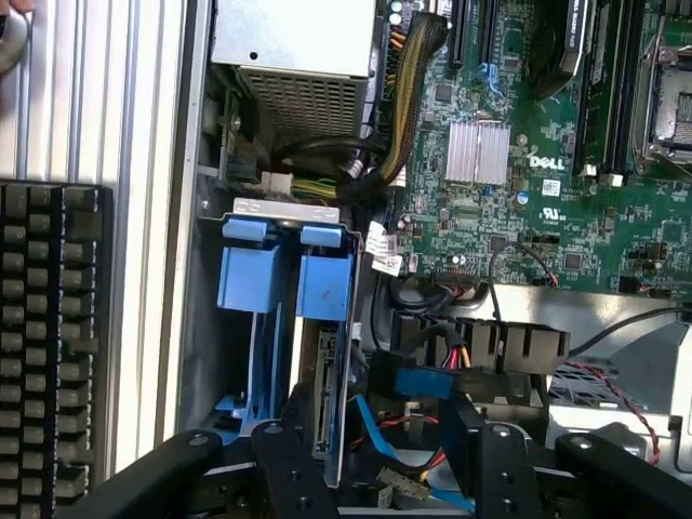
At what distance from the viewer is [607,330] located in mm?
295

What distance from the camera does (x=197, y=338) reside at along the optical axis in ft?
0.615

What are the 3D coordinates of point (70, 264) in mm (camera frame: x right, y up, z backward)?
(-199, 0, -306)

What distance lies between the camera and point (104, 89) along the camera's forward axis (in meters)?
0.334

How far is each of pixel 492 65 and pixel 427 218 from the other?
0.381 feet

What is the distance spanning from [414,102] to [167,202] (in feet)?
0.698

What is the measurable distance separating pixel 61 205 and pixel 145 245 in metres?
0.064

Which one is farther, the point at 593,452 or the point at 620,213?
the point at 620,213

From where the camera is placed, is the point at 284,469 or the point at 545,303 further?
the point at 545,303

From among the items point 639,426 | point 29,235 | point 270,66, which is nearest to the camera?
point 270,66

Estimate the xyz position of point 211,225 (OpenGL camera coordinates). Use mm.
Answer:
(-58, 17, -183)

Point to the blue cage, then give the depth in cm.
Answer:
(249, 276), 18.0 cm

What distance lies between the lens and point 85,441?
319 mm

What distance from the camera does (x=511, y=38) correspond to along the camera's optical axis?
312 millimetres

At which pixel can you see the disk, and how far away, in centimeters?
[325,395], 18.8 centimeters

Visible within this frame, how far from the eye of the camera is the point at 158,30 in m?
0.333

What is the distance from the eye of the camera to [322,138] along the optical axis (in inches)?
9.09

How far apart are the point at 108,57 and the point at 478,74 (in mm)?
286

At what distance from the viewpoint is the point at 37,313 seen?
0.306 meters
